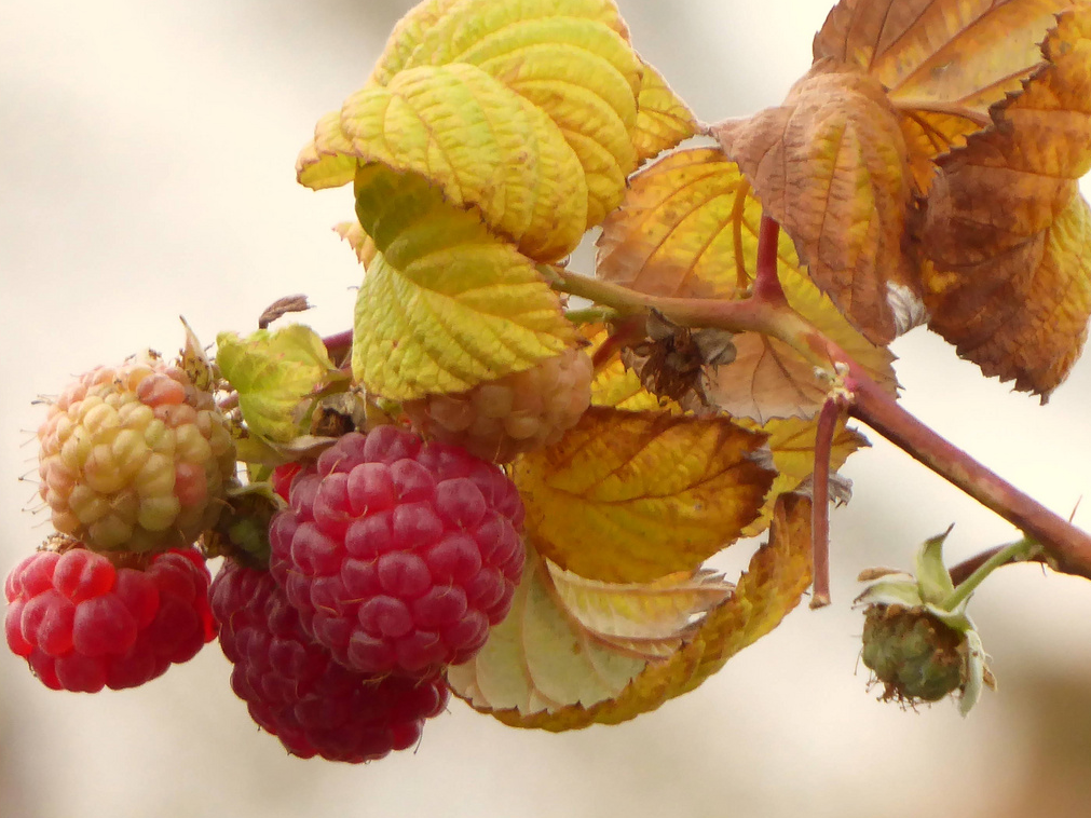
**Grasp planning: width of the raspberry cluster at <291, 570>? (Unit: cm) Just the number.**
3.7

**Jaw opening for the ripe red raspberry at <400, 551>? (Unit: cm) Just the number.**
1.8

**The berry stem at <820, 491>: how long? (Unit: cm) Just the number.**
1.5

